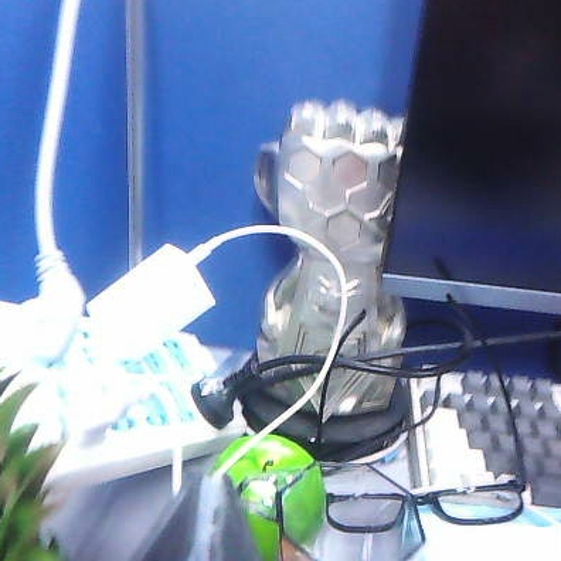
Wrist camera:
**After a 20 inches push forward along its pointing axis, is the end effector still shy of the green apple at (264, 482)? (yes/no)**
no

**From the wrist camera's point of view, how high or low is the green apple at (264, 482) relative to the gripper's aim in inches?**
10.2 inches down.

